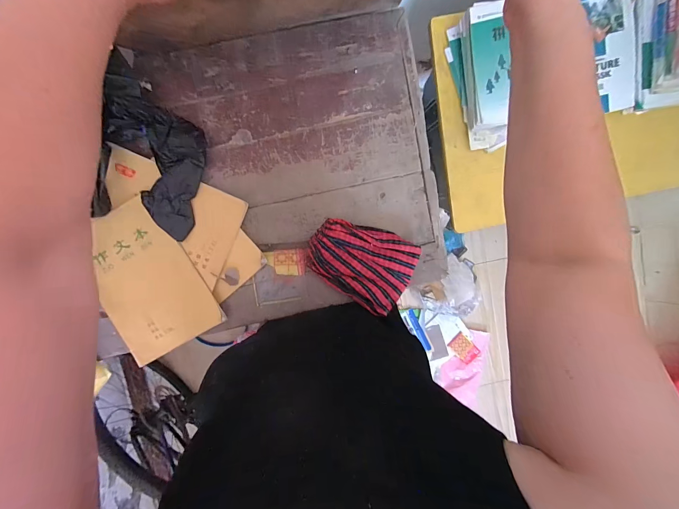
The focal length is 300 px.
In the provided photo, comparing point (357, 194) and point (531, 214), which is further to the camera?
point (357, 194)

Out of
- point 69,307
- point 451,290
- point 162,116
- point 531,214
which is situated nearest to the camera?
point 69,307

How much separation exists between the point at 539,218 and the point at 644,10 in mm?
599

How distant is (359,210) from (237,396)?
405mm

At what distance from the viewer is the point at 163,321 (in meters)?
0.538

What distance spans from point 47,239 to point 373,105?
50.5 cm

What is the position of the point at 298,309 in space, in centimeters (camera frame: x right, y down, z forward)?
(-7.8, 10.3, 55.8)

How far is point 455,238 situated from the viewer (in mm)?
1304

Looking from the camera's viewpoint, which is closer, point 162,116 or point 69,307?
point 69,307

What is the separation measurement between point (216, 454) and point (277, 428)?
4.08 inches

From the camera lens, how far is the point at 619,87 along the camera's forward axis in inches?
21.36

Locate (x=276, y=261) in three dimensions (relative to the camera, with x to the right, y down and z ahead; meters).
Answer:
(-0.116, 0.012, 0.544)

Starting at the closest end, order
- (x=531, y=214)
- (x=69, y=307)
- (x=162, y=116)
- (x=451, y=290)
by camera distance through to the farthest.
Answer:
(x=69, y=307) → (x=531, y=214) → (x=162, y=116) → (x=451, y=290)

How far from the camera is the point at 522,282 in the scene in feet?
0.906

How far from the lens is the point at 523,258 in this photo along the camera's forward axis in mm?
275

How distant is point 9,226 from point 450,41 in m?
0.646

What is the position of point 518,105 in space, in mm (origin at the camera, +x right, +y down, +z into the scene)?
(155, -129, 255)

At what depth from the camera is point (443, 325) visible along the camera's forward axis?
140.0 cm

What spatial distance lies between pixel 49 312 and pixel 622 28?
87.6 centimetres

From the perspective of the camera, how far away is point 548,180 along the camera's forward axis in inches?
9.73

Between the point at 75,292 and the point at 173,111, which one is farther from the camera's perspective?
the point at 173,111

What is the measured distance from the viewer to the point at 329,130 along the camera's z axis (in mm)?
535

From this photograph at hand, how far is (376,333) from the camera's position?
0.565m
